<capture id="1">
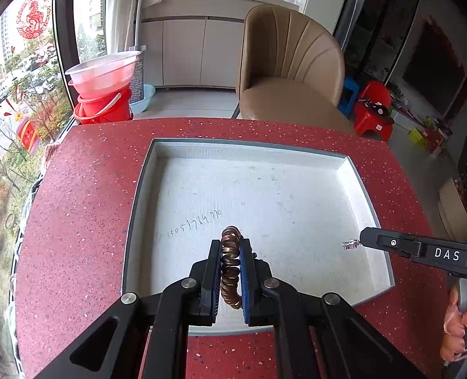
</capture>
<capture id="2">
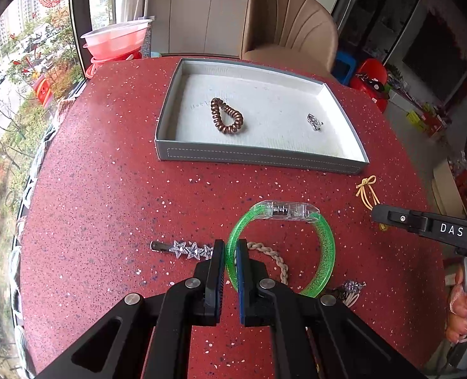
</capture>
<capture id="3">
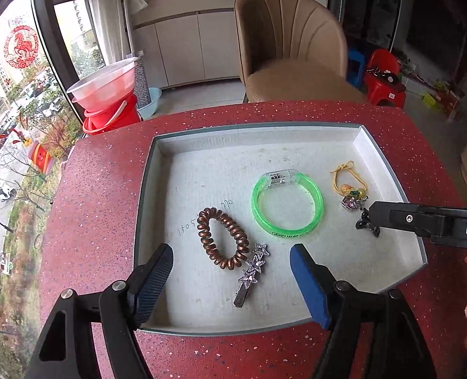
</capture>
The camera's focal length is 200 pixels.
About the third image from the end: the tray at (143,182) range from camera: 19 centimetres
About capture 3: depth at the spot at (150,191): 20 centimetres
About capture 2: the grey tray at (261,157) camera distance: 22 centimetres
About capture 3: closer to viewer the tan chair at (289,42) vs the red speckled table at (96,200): the red speckled table
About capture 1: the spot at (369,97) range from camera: 129 centimetres
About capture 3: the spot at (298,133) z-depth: 24 centimetres
